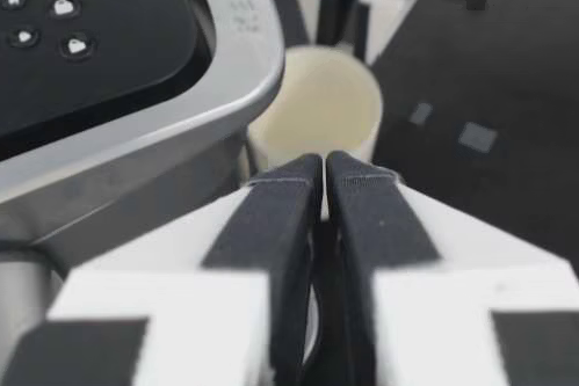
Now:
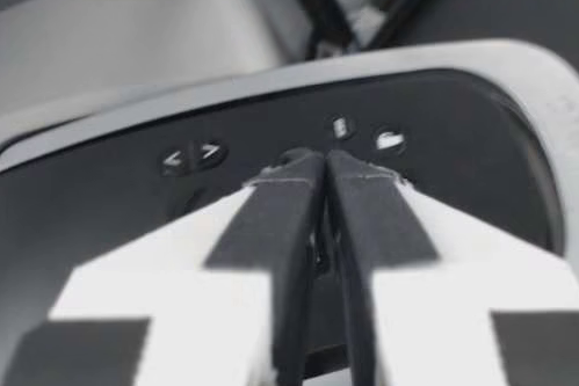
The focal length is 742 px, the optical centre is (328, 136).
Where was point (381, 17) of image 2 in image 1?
hidden
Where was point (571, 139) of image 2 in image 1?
out of view
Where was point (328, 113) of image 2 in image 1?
out of view
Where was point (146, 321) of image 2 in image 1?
on the gripper
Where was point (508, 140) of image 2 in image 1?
out of view
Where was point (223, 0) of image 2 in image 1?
out of view
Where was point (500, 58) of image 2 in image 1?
out of view
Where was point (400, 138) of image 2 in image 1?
out of view
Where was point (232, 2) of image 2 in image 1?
out of view
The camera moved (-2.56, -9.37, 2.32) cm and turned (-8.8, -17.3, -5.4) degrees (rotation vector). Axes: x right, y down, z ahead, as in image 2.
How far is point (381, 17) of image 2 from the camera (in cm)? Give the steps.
Match in image 1: hidden, so can't triangulate
Estimated depth ≈ 53.1 cm
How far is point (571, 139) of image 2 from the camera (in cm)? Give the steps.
Match in image 1: out of view, so can't triangulate
Estimated depth ≈ 21.1 cm
